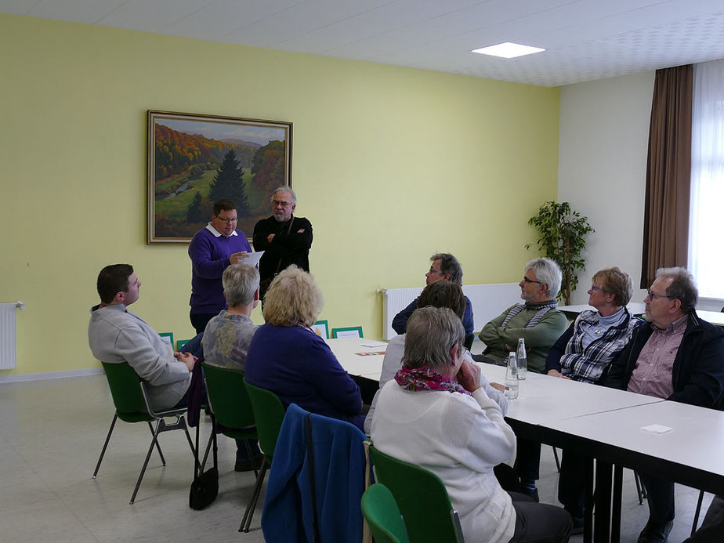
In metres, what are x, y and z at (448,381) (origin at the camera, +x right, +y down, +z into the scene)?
(0.26, 0.34, 2.28)

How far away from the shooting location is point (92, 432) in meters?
5.21

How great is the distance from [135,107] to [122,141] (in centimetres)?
35

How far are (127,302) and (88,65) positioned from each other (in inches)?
147

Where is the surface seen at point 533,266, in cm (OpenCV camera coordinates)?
(105, -3, 458)

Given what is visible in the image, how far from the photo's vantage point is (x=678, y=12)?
21.0ft

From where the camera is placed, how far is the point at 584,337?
4125 millimetres

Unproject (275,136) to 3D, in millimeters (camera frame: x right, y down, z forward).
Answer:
(-912, -1420, 7895)

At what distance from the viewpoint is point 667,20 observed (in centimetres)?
666

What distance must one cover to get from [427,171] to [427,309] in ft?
22.3

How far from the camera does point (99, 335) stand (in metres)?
3.89

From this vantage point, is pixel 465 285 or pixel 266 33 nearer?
pixel 266 33

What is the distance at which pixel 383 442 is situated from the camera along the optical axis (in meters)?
2.29

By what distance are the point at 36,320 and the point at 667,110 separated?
720 centimetres

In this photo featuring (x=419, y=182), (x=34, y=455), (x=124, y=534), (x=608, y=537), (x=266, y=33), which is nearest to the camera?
(x=608, y=537)

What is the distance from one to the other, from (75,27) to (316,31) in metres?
2.19

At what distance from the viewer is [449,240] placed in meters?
9.31

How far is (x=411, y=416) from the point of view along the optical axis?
2.23 meters

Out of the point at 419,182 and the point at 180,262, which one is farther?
the point at 419,182

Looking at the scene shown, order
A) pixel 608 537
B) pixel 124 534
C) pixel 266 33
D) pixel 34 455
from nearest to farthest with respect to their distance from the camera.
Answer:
1. pixel 608 537
2. pixel 124 534
3. pixel 34 455
4. pixel 266 33

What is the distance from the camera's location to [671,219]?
8.75 metres

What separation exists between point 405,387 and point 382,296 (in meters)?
6.51

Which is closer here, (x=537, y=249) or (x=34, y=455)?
(x=34, y=455)
